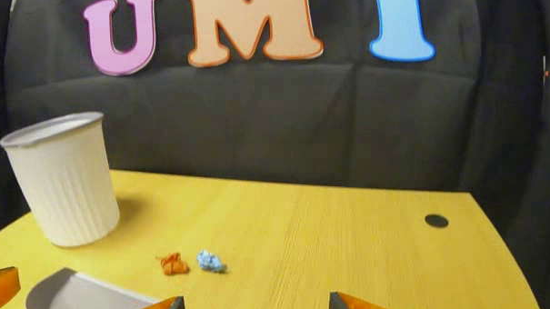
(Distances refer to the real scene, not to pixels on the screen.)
Q1. distance pixel (310, 98) and pixel (135, 299)
Answer in a sentence.
A1. The straight-line distance between pixel (310, 98) and pixel (135, 299) is 62 centimetres.

Q2. Find the depth of pixel (65, 265). Answer in a sentence.
A2. The camera sees pixel (65, 265) at a depth of 40 centimetres.

Q3. Measure how much further back pixel (230, 101) is relative to pixel (48, 256). Answer in a sentence.
A3. Behind pixel (48, 256), at a greater camera distance, sits pixel (230, 101), by 35 centimetres.

Q4. camera to pixel (135, 299) longer than camera to pixel (474, 133)? Answer yes or no.
A4. no

Q5. What's nearer the camera in this picture, pixel (310, 98) or pixel (425, 267)? Answer in a sentence.
A5. Looking at pixel (310, 98) and pixel (425, 267), the camera sits closer to pixel (425, 267).

